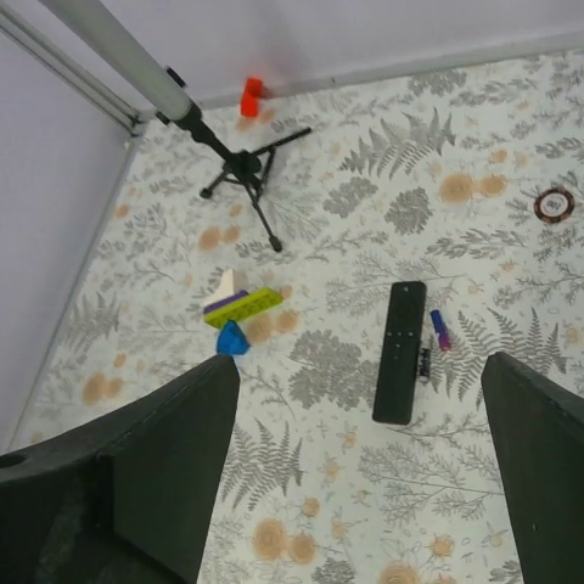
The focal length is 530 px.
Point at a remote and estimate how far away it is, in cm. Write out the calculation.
Pixel: (398, 361)
Edges: (390, 424), (409, 283)
Size in the image = sqrt((409 - 390)^2 + (424 - 283)^2) = 142 px
True size ≈ 14.9 cm
Depth = focal length * true size / size in the image = 530 * 14.9 / 142 = 55.6 cm
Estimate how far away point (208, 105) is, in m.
0.874
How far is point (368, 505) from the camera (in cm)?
50.6
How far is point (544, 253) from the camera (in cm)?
52.4
